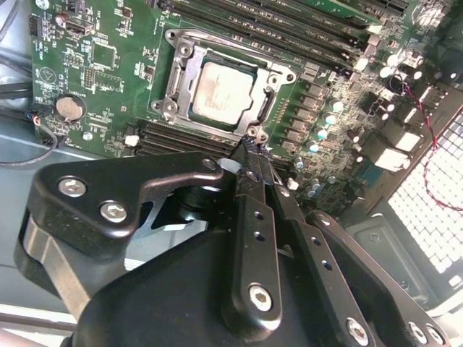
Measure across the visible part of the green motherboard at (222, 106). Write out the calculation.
Actual span ≈ 29.9 cm
Edges: (32, 106), (400, 106)
Span in the image = 400 − 32 = 368 px
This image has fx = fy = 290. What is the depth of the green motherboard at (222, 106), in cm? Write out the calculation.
Depth = focal length × actual span ÷ span in the image = 290 × 29.9 ÷ 368 = 23.6 cm
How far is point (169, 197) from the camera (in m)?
0.108
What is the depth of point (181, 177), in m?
0.096
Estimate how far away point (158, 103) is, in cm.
23.2
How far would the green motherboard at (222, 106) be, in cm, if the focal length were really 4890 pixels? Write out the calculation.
Depth = focal length × actual span ÷ span in the image = 4890 × 29.9 ÷ 368 = 397.3 cm
